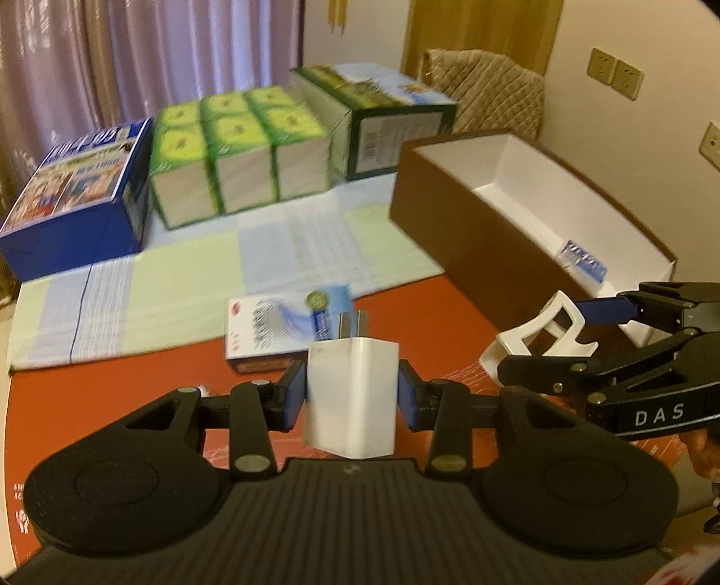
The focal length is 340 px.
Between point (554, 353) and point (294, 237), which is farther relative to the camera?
point (294, 237)

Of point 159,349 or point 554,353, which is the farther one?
point 159,349

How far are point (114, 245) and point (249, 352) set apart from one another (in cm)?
25.8

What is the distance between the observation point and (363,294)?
14.47 inches

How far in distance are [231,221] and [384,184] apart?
0.241 m

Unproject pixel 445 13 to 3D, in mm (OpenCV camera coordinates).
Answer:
(204, -597, 532)

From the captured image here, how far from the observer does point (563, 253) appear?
15.68 inches

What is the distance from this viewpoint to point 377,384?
12.6cm

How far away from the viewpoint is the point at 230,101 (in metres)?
0.491

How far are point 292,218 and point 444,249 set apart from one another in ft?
0.666

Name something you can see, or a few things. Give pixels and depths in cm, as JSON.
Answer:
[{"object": "small blue-and-white cardboard medicine box", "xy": [288, 329], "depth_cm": 28.9}, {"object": "white plastic plug-in charger block", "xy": [351, 396], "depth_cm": 12.2}, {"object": "red tabletop", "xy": [135, 396], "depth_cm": 26.5}]

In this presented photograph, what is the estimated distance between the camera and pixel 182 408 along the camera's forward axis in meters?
0.079

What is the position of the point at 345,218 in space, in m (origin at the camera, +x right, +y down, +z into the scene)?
(-0.008, -0.093, 0.451)

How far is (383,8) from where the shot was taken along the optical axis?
1.946 feet

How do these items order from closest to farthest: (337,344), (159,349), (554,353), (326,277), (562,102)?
(337,344) < (554,353) < (159,349) < (326,277) < (562,102)

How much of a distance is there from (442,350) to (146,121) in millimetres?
591

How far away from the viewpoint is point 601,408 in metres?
0.088

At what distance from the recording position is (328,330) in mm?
291
